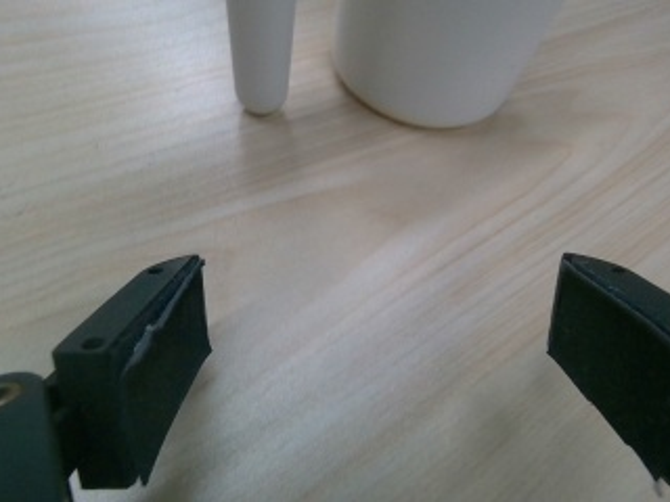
* **the spot at pixel (x=606, y=76) / the spot at pixel (x=166, y=316) distance (mm):** 218
* **larger camera distance the spot at pixel (x=426, y=314) or the spot at pixel (x=606, y=76):** spot at pixel (x=606, y=76)
* **measured depth of the spot at pixel (x=400, y=362) (mm):** 119
* **more remote of the spot at pixel (x=166, y=316) and the spot at pixel (x=503, y=444):** spot at pixel (x=503, y=444)
* **the spot at pixel (x=591, y=333) vs the spot at pixel (x=432, y=141) farther:** spot at pixel (x=432, y=141)
* **spatial distance the spot at pixel (x=400, y=362) to the spot at pixel (x=591, y=333) (mm):** 49
